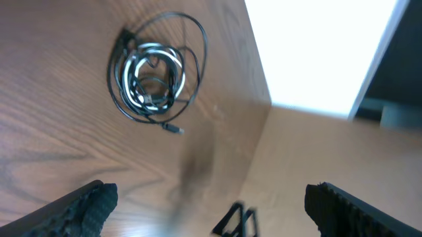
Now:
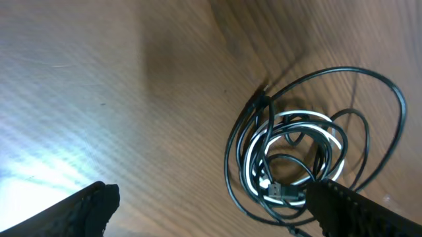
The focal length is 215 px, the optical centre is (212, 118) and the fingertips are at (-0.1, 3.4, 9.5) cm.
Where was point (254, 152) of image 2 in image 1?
[129, 73]
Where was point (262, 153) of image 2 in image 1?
[134, 75]
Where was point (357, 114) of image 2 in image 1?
[188, 50]
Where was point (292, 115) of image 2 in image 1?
[149, 46]
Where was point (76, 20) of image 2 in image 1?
out of view
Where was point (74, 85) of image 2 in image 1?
out of view
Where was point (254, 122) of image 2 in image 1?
[124, 54]
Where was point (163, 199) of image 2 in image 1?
[63, 121]
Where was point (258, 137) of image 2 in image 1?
[129, 62]
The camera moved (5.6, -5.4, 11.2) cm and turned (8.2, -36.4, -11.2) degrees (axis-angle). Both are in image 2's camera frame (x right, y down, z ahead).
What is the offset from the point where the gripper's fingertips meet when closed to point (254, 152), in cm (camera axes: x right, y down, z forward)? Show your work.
Match in image 1: (129, 73)
Lens distortion: small
Corrected for the turn = (129, 73) rotated by (-8.2, 36.4, 11.2) degrees = (277, 105)
Disparity in y = 105 - 152 = -47 px
Pixels from centre = 105 - 118 = -13 px
Depth = (focal length * move down - pixels from centre * move ahead) / disparity = (215 * (-5.4) - (-13) * 11.2) / (-47) = (-1161 - (-145.6)) / (-47) = -1015.4 / (-47) = 21.6 cm
Right of the camera = (x - centre x) * depth / focal length = (254 - 212) * 21.6 / 215 = 4.2 cm
Down from the camera = (y - centre y) * depth / focal length = (152 - 118) * 21.6 / 215 = 3.4 cm
Offset = (right, down, depth) - fingertips = (4.2, 3.4, 21.6) - (-0.1, 3.4, 9.5) = (4.3, 0.0, 12.1) cm
Would the fingertips close on that exact spot? no
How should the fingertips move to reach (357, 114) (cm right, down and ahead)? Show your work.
Match in image 1: (188, 50)
Lens distortion: small
Corrected for the turn = (188, 50) rotated by (-8.2, 36.4, 11.2) degrees = (347, 86)
Disparity in y = 86 - 114 = -28 px
Pixels from centre = 86 - 118 = -32 px
Depth = (focal length * move down - pixels from centre * move ahead) / disparity = (215 * (-5.4) - (-32) * 11.2) / (-28) = (-1161 - (-358.4)) / (-28) = -802.6 / (-28) = 28.7 cm
Right of the camera = (x - centre x) * depth / focal length = (357 - 212) * 28.7 / 215 = 19.4 cm
Down from the camera = (y - centre y) * depth / focal length = (114 - 118) * 28.7 / 215 = -0.5 cm
Offset = (right, down, depth) - fingertips = (19.4, -0.5, 28.7) - (-0.1, 3.4, 9.5) = (19.5, -3.9, 19.2) cm
Would the fingertips close on that exact spot? no
